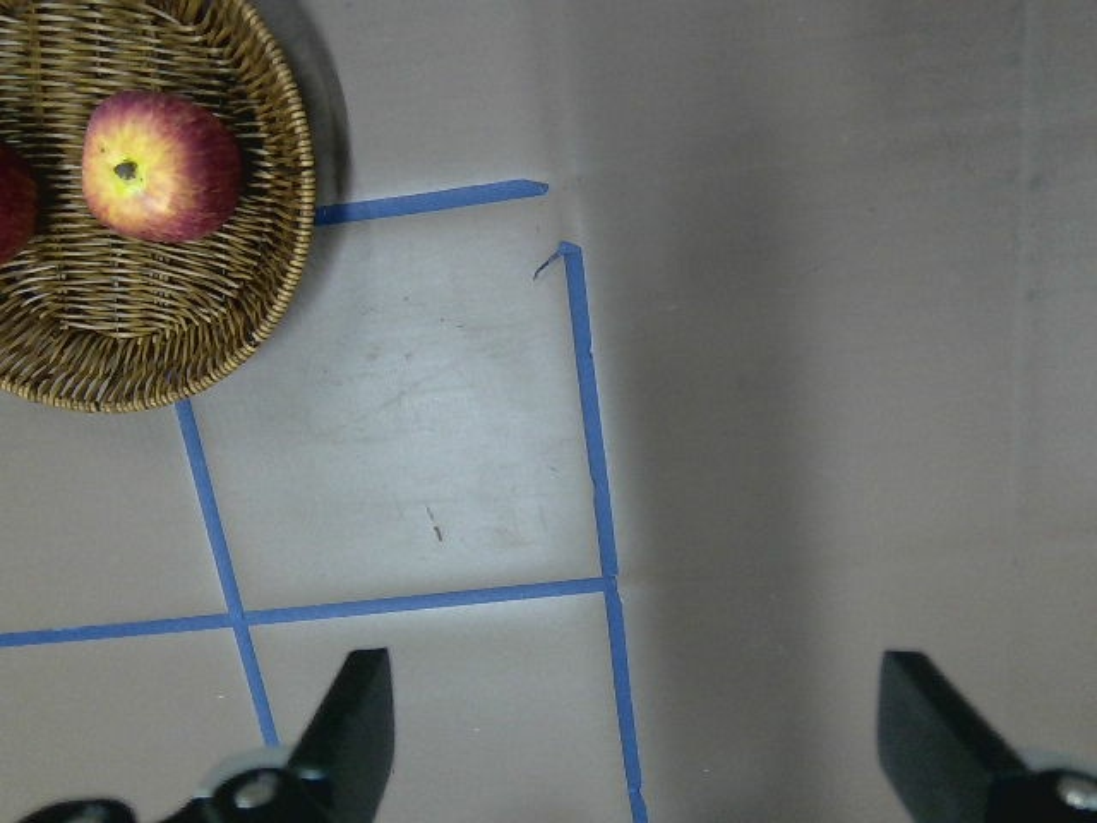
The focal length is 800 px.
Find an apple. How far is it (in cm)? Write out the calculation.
Position in the image: (161, 158)
Edge pixels: (161, 93), (161, 240)
Apparent size = 240 - 93 = 147 px
Actual size ≈ 6.8 cm
Distance from the camera = focal length × actual size / apparent size = 800 × 6.8 / 147 = 37.0 cm
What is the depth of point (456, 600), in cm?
50.2
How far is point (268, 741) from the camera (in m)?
0.539
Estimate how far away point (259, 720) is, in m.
0.534
